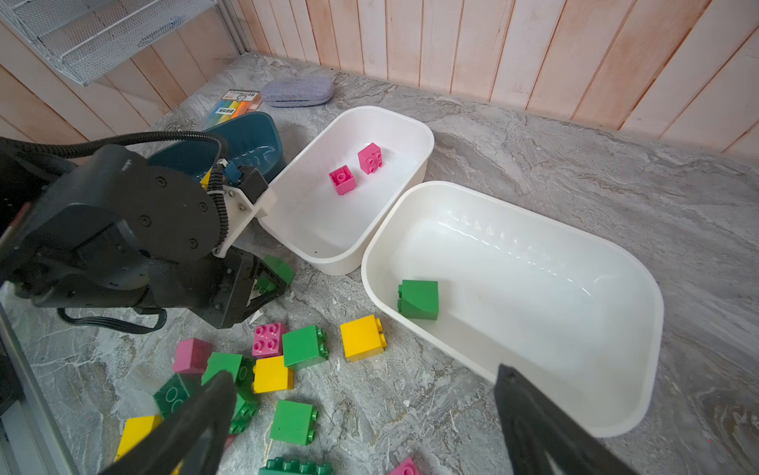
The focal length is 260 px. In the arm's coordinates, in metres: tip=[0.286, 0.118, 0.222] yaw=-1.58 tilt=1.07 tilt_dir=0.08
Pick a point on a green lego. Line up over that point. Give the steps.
Green lego: at (304, 343)
Spot straight below the gripper: (394, 408)
Gap right in the picture ≈ -0.091 m
Gap up in the picture ≈ 0.055 m
Picture right, in the arm's axes = (cos(yaw), sin(yaw)) = (cos(-1.58), sin(-1.58)) = (-0.009, -1.000)
Picture up, in the arm's axes = (-sin(yaw), cos(yaw)) = (1.000, -0.009)
Move = gap right × picture right + gap up × picture up = -0.091 × (-0.009, -1.000) + 0.055 × (1.000, -0.009) = (0.056, 0.091) m
Target = tip + move = (0.286, 0.118) + (0.056, 0.091) = (0.342, 0.209) m
Length of the move = √(0.056² + 0.091²) = 0.107 m
Lined up already (within 0.02 m)? 0.107 ≥ 0.02, so no
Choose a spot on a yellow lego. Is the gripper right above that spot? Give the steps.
Yellow lego: at (365, 343)
Spot straight below the gripper: (394, 408)
Gap right in the picture ≈ -0.024 m
Gap up in the picture ≈ 0.052 m
Picture right, in the arm's axes = (cos(yaw), sin(yaw)) = (cos(-1.58), sin(-1.58)) = (-0.009, -1.000)
Picture up, in the arm's axes = (-sin(yaw), cos(yaw)) = (1.000, -0.009)
Move = gap right × picture right + gap up × picture up = -0.024 × (-0.009, -1.000) + 0.052 × (1.000, -0.009) = (0.052, 0.024) m
Target = tip + move = (0.286, 0.118) + (0.052, 0.024) = (0.338, 0.142) m
Length of the move = √(0.052² + 0.024²) = 0.057 m
Lined up (within 0.02 m)? 0.057 ≥ 0.02, so no
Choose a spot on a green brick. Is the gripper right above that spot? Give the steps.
Green brick: at (417, 292)
Spot straight below the gripper: (394, 408)
Gap right in the picture ≈ 0.034 m
Gap up in the picture ≈ 0.097 m
Picture right, in the arm's axes = (cos(yaw), sin(yaw)) = (cos(-1.58), sin(-1.58)) = (-0.009, -1.000)
Picture up, in the arm's axes = (-sin(yaw), cos(yaw)) = (1.000, -0.009)
Move = gap right × picture right + gap up × picture up = 0.034 × (-0.009, -1.000) + 0.097 × (1.000, -0.009) = (0.097, -0.035) m
Target = tip + move = (0.286, 0.118) + (0.097, -0.035) = (0.383, 0.083) m
Length of the move = √(0.097² + (-0.035)²) = 0.103 m
Lined up (within 0.02 m)? 0.103 ≥ 0.02, so no
